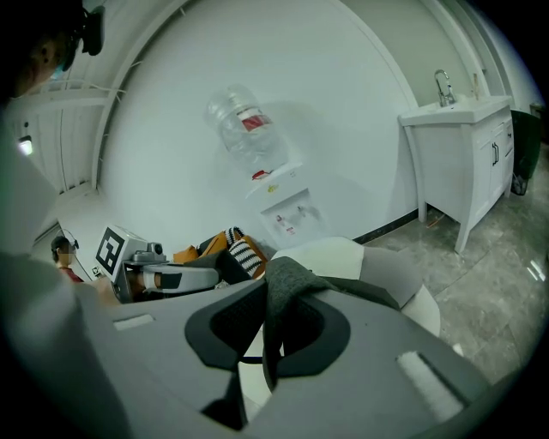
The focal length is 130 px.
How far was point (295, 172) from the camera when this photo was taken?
498 millimetres

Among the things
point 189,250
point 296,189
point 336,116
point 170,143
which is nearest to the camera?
point 296,189

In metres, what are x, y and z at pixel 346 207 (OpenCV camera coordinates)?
(0.507, -0.068, 0.838)

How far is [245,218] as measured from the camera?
40.04 inches

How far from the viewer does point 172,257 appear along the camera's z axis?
4.900 feet

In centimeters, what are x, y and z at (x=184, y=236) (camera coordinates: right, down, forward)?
(-97.6, 20.4, 125.6)

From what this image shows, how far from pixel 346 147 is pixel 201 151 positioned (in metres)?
0.979

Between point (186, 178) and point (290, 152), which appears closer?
point (290, 152)

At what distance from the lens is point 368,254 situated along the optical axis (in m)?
0.446

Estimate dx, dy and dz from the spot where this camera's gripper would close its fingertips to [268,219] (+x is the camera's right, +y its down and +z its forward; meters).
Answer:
(-0.016, -0.046, 0.516)

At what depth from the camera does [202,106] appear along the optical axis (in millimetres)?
662

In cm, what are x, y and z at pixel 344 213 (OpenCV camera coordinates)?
(50.4, -3.3, 85.6)

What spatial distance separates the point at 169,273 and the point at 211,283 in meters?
0.057

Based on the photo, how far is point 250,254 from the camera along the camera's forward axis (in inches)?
37.04

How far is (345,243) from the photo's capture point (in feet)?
1.641

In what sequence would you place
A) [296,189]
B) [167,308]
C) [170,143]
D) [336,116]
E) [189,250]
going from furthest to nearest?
[189,250] > [170,143] > [336,116] > [296,189] > [167,308]

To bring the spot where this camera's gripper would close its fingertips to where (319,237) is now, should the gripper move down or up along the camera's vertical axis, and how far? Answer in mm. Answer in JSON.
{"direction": "down", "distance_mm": 47}

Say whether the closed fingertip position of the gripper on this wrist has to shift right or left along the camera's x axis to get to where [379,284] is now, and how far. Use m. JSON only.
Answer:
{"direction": "right", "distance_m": 0.401}

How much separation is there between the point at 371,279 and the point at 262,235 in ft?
2.717

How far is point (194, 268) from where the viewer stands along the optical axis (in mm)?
150

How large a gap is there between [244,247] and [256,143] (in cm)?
71.3

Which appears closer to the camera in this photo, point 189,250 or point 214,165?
point 214,165

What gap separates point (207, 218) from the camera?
3.564 ft

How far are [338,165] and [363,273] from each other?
2.023ft

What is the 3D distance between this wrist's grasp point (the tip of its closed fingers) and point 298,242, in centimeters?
59.9

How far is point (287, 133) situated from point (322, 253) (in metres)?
0.686
